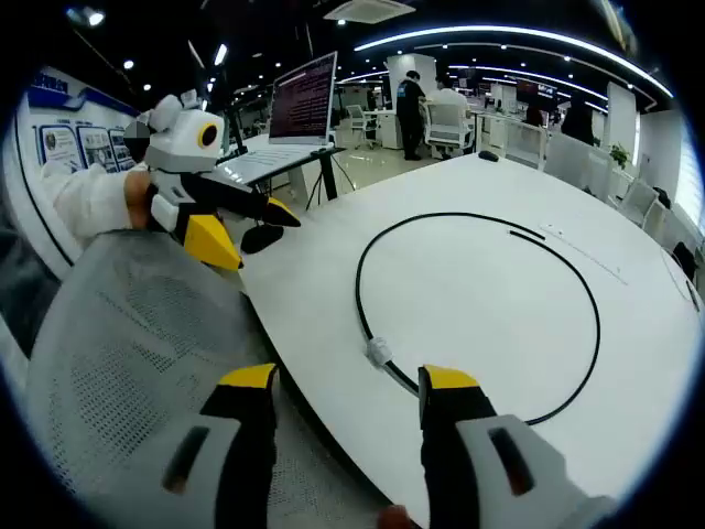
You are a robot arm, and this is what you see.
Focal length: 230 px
**What depth does the camera see the point at x=184, y=256 at?**
24.5 cm

**Distance of the point at x=452, y=320 from the lens?**
25.5 cm

**What's the distance to the point at x=370, y=429 from the camera position?**
18.1 cm

**Say the depth of the point at x=481, y=154.**
63.8 cm

**Guess how far the point at x=324, y=411 is from the lens.**
20.0 cm

**Which is nearer to the camera, would you say: the point at x=313, y=400 or the point at x=541, y=294?**
the point at x=313, y=400

